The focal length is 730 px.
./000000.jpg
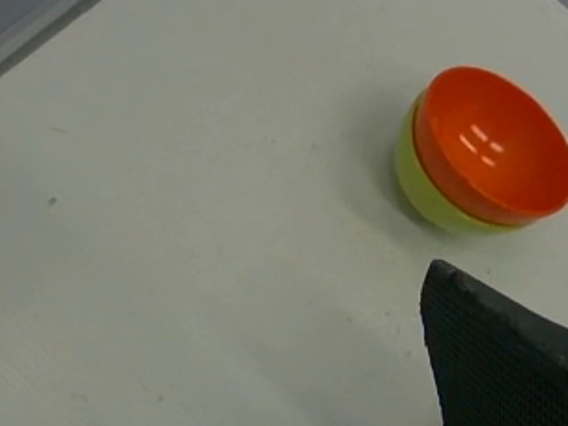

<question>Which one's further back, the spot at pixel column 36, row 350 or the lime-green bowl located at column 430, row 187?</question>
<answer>lime-green bowl located at column 430, row 187</answer>
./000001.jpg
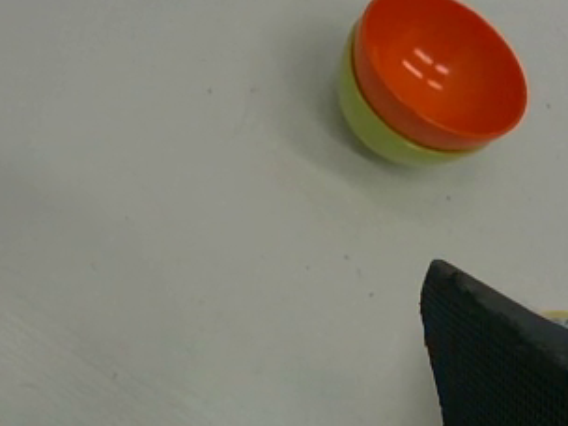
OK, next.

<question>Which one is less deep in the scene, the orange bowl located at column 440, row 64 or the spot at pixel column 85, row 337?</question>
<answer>spot at pixel column 85, row 337</answer>
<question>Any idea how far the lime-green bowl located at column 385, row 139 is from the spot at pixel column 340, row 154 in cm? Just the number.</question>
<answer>4.9</answer>
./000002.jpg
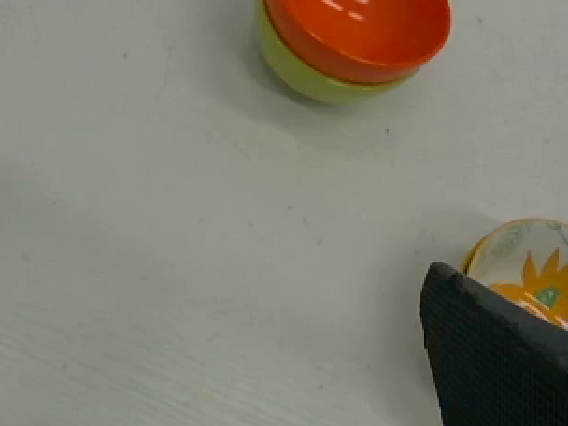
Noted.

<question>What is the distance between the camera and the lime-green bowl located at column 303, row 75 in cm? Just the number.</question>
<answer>41.6</answer>
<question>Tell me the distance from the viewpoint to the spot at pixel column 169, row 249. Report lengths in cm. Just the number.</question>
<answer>40.4</answer>
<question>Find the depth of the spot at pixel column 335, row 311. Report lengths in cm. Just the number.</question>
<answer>42.3</answer>
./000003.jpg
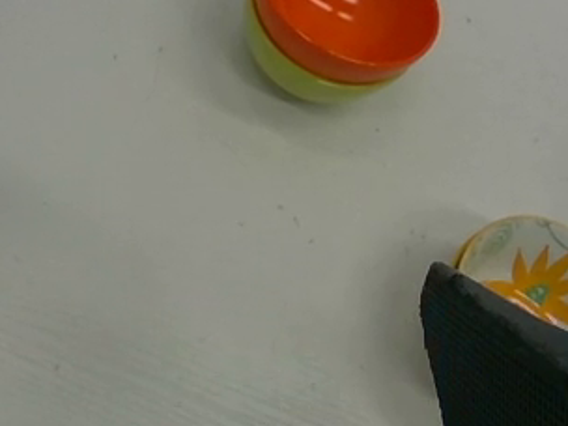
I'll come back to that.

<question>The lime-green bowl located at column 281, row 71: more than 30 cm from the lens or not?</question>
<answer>Yes</answer>
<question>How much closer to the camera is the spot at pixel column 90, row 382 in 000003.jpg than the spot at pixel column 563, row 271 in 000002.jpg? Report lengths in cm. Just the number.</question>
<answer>6.7</answer>
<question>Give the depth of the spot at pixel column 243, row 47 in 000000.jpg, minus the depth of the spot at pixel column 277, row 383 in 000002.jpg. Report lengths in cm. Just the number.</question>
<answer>12.4</answer>
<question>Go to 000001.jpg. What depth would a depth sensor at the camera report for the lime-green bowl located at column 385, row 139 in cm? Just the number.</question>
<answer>43.8</answer>
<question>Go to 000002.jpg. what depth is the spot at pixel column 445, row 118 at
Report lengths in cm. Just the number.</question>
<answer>49.9</answer>
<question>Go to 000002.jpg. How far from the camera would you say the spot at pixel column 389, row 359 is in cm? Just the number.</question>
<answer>42.4</answer>
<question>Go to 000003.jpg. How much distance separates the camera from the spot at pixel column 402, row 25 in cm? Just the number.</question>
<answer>44.1</answer>
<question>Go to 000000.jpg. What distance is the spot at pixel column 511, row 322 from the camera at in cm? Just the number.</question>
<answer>11.3</answer>
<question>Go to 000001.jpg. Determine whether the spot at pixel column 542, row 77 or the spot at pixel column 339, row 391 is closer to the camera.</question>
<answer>spot at pixel column 339, row 391</answer>
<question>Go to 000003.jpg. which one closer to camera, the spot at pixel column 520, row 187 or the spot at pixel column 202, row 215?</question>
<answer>spot at pixel column 202, row 215</answer>
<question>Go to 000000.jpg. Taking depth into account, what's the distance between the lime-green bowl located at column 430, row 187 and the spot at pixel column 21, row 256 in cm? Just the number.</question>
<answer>24.8</answer>
